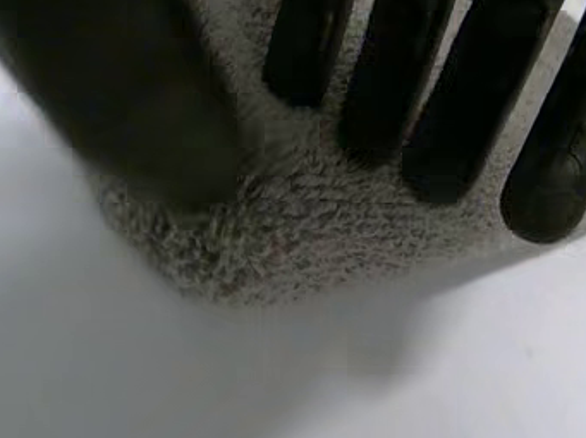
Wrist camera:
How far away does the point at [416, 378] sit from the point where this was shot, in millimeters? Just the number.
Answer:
213
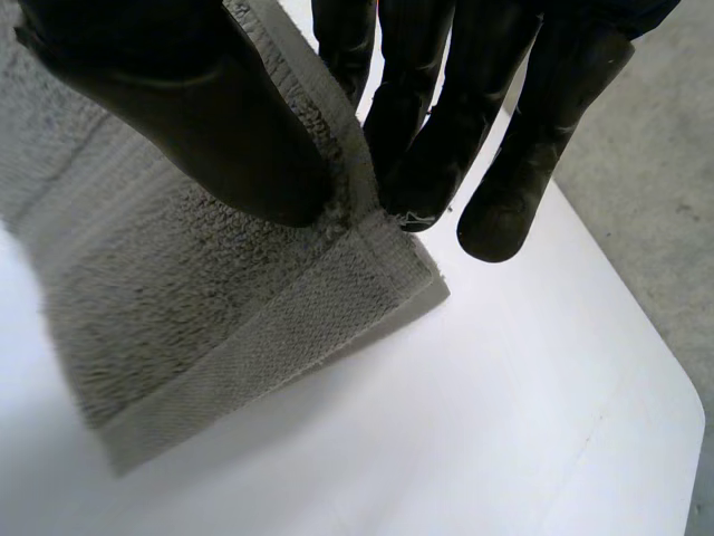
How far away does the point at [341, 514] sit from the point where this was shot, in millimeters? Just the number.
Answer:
245
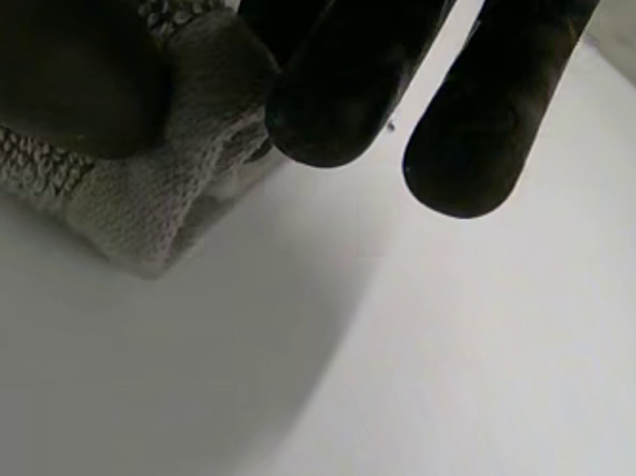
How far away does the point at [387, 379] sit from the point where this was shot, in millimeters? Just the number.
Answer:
212
